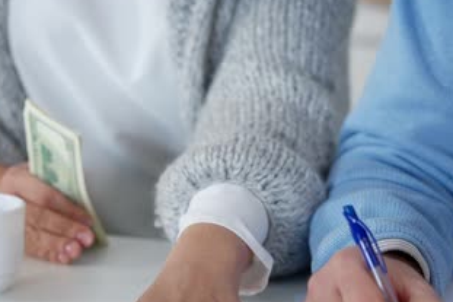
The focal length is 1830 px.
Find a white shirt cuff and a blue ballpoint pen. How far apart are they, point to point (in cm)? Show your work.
White shirt cuff: at (238, 222), depth ≈ 136.7 cm
Blue ballpoint pen: at (380, 277), depth ≈ 121.2 cm
Gap in the image plane ≈ 10.8 cm
Depth gap = 136.7 - 121.2 = 15.5 cm
Total distance = sqrt(gap in the image plane^2 + depth gap^2) = sqrt(10.8^2 + 15.5^2) = 18.9 cm
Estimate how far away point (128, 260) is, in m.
1.461
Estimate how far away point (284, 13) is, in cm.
153.2
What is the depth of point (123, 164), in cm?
169.6
